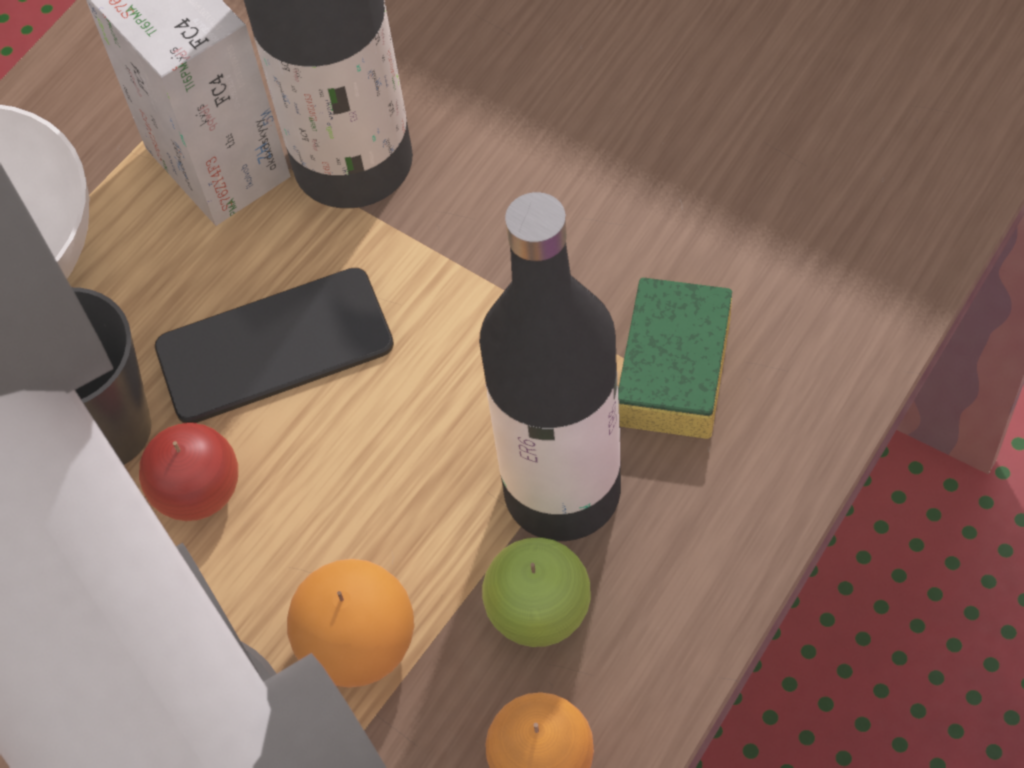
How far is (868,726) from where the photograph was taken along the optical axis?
1.807m

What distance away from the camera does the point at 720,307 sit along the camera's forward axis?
1168mm

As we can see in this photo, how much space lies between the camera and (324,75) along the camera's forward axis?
45.22 inches

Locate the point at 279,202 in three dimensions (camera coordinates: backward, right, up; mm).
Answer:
(-1282, -167, 130)

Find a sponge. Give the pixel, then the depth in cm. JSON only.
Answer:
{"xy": [674, 357], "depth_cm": 115.2}

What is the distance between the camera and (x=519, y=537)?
1136 millimetres

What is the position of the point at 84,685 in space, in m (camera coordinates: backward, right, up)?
(-0.485, -0.116, -0.082)

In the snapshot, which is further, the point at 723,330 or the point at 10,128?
the point at 10,128

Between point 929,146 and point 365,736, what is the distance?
873 mm

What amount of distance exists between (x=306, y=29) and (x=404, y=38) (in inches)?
9.80

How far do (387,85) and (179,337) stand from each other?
22.3 cm

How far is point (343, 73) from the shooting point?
3.778 feet

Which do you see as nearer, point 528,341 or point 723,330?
point 528,341

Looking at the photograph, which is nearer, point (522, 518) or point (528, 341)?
point (528, 341)

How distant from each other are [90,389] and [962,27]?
68.2 centimetres

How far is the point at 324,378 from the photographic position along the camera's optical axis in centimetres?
120.5

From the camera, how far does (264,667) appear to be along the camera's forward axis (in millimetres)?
1066

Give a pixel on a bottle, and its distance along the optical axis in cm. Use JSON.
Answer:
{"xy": [551, 383], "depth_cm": 96.7}

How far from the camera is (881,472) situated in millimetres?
1948
